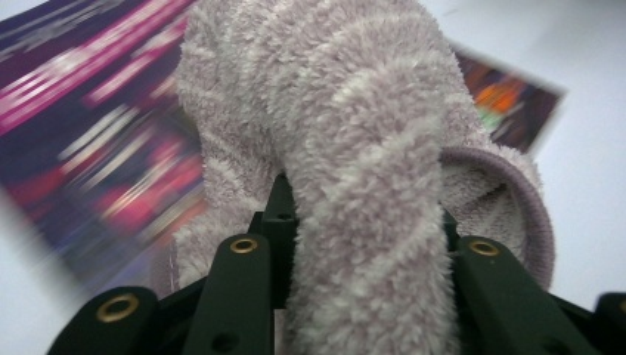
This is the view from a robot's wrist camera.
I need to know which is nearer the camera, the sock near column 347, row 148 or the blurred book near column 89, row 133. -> The sock.
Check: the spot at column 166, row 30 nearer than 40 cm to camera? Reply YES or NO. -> YES.
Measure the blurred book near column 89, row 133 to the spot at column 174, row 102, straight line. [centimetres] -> Approx. 3.9 cm.
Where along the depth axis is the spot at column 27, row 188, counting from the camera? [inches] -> Approx. 5.0 in.
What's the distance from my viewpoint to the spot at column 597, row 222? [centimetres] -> Approx. 12.0 cm.
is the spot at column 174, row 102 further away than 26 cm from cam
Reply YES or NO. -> NO.
